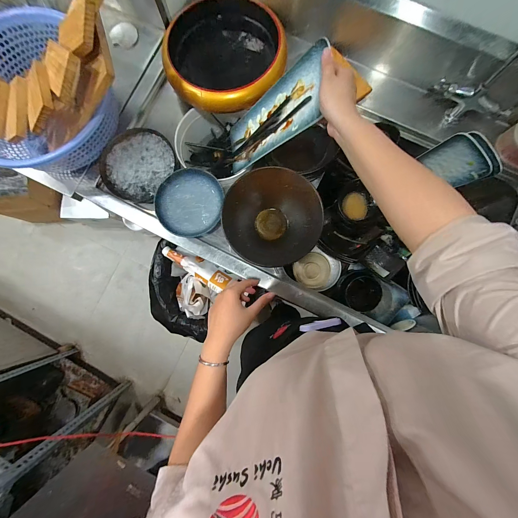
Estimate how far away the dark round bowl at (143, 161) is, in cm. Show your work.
Edges: (159, 132), (113, 194)
Actual span ≈ 20.8 cm
Apparent span = √((159 − 113)² + (194 − 132)²) = 77 px
Focal length ≈ 240 px
Depth = focal length × actual span / apparent span = 240 × 20.8 / 77 = 64.8 cm
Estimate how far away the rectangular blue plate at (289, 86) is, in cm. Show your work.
Edges: (330, 44), (231, 145)
Actual span ≈ 31.6 cm
Apparent span = √((330 − 231)² + (145 − 44)²) = 141 px
Depth = focal length × actual span / apparent span = 240 × 31.6 / 141 = 53.8 cm
